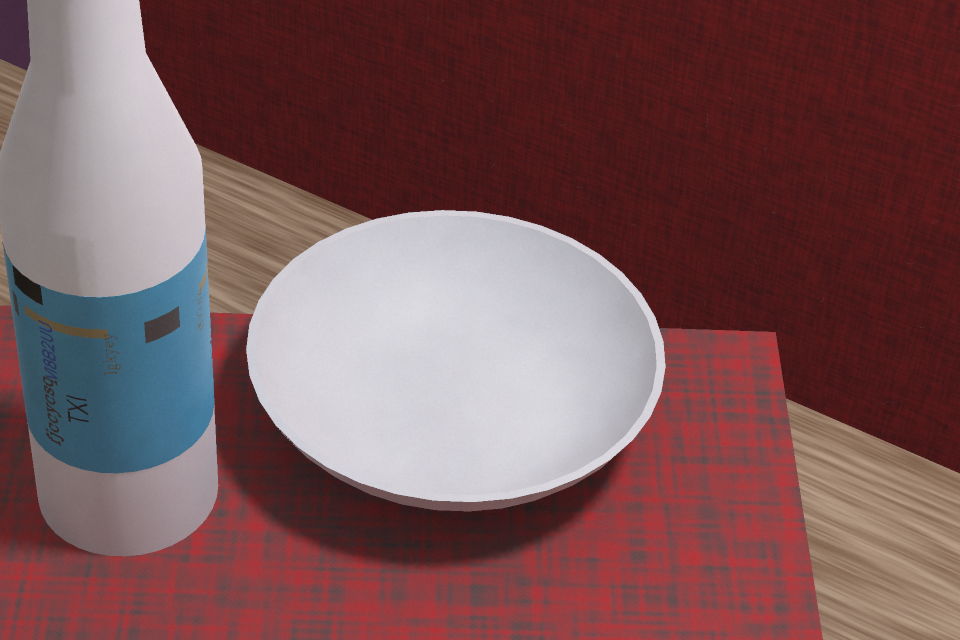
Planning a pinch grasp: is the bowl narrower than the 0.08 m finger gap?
nope
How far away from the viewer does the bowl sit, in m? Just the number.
0.759
